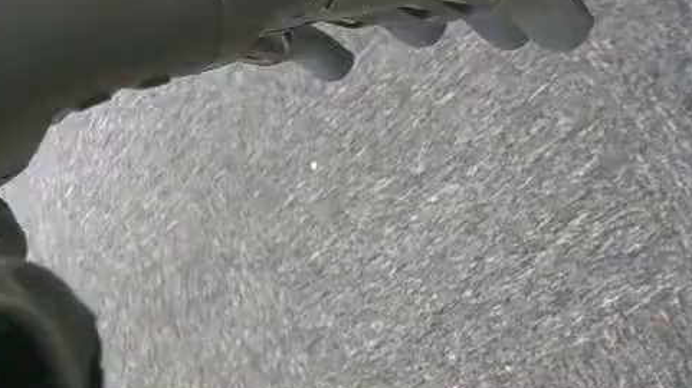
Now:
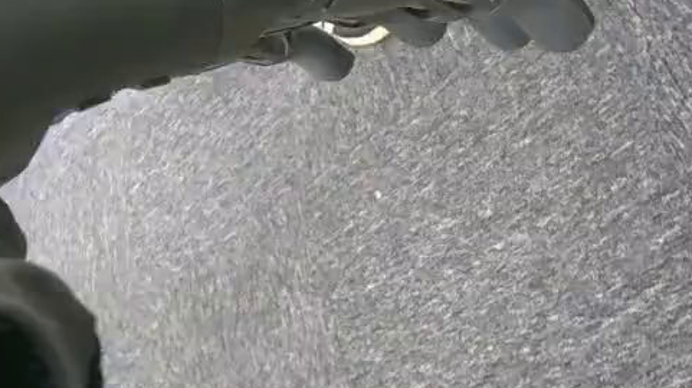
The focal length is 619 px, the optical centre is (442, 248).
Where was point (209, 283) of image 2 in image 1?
[156, 275]
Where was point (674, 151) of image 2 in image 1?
[584, 89]
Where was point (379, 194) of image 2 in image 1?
[314, 165]
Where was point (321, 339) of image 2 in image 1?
[273, 313]
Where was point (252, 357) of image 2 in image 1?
[207, 340]
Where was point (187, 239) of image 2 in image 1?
[129, 234]
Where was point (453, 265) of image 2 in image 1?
[392, 223]
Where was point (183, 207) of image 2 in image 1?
[121, 203]
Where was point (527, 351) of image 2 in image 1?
[469, 294]
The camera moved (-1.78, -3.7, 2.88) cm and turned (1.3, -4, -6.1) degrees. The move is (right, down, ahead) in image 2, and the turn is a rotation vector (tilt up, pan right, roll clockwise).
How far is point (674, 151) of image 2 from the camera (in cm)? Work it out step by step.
In image 1: (584, 89)
Lens distortion: small
With the camera's turn undone = (584, 89) rotated by (-1.3, 4, 6.1) degrees = (645, 119)
Parallax in y = 119 − 151 = -32 px
Pixels from centre = 119 − 248 = -129 px
Depth = (focal length × move down − pixels from centre × move ahead) ÷ parallax = (619 × (-3.7) − (-129) × 2.88) ÷ (-32) = (-2290.3 − (-371.52)) ÷ (-32) = -1918.78 ÷ (-32) = 60.0 cm
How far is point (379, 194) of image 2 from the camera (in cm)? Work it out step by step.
In image 1: (314, 165)
Lens distortion: small
With the camera's turn undone = (314, 165) rotated by (-1.3, 4, 6.1) degrees = (367, 169)
Parallax in y = 169 − 194 = -25 px
Pixels from centre = 169 − 248 = -79 px
Depth = (focal length × move down − pixels from centre × move ahead) ÷ parallax = (619 × (-3.7) − (-79) × 2.88) ÷ (-25) = (-2290.3 − (-227.52)) ÷ (-25) = -2062.78 ÷ (-25) = 82.5 cm
